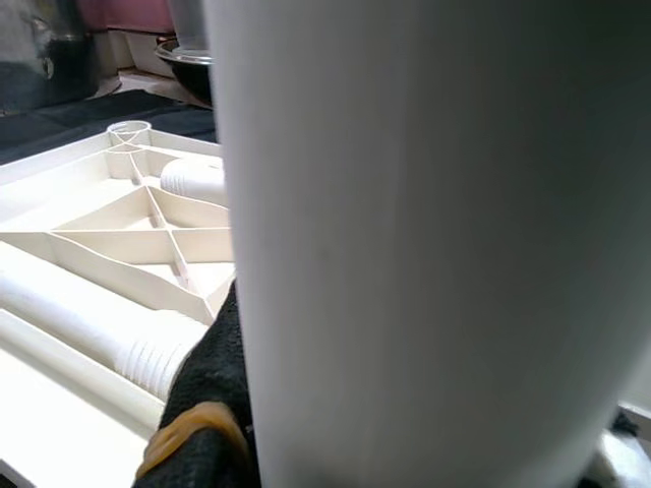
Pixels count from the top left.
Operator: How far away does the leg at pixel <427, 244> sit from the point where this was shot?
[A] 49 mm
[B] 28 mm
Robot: A
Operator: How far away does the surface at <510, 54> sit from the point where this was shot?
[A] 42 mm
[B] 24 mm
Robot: A
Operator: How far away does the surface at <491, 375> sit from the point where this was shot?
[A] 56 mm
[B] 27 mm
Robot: A
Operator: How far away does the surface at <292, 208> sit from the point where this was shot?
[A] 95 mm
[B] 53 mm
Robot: B
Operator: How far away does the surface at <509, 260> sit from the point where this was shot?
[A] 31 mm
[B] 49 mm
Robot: B
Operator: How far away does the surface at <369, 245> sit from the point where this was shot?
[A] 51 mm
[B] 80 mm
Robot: A
